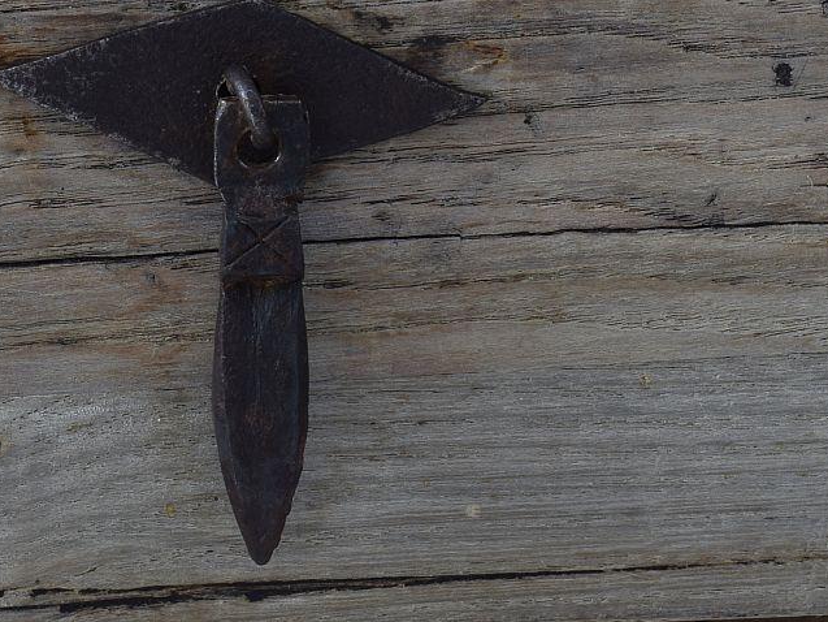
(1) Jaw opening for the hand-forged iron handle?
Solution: about 14 millimetres
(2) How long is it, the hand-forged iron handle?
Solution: about 79 millimetres
